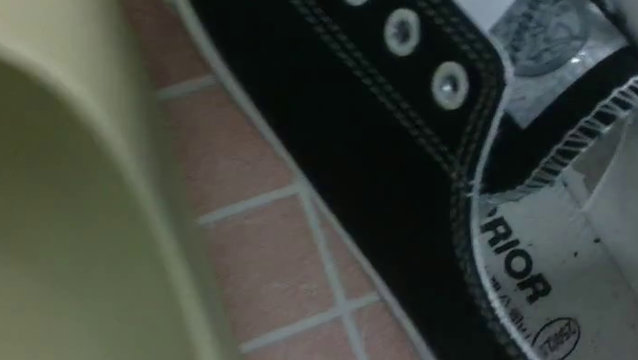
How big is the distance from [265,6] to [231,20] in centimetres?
1.7

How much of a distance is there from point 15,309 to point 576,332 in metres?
0.163

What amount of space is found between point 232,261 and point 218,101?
50 millimetres

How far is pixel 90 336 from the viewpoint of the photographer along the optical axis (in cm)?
22.3

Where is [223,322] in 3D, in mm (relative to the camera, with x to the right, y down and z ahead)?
(-27, 40, 231)

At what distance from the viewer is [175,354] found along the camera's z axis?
21.8 cm

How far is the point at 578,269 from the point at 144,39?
5.98 inches

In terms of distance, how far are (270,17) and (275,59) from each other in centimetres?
1.1

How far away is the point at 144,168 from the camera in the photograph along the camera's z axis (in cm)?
20.9

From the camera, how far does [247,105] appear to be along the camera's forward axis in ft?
0.813

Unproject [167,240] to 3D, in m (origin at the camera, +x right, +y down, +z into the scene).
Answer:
(-0.038, 0.015, 0.211)

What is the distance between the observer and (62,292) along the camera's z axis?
8.87 inches

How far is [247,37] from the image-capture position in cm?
22.6

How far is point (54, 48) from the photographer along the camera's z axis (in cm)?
19.7

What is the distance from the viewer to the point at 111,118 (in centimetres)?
20.4

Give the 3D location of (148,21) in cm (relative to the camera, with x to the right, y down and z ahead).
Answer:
(-5.2, -4.9, 26.3)

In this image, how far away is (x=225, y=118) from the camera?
26.1cm

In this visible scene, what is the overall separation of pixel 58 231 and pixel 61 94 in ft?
0.154
